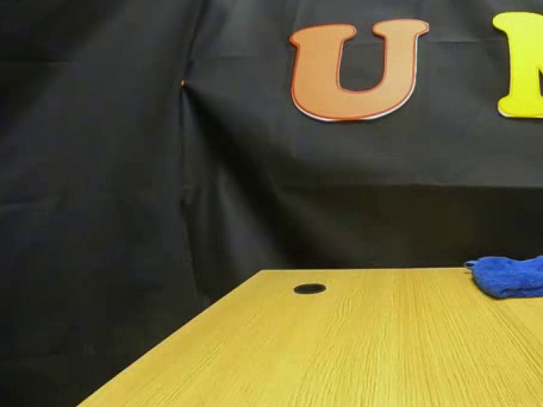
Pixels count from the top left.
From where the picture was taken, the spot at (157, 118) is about 83 cm away.
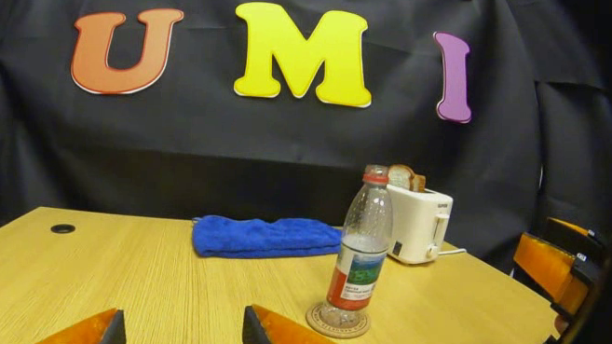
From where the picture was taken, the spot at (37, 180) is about 54 cm away.
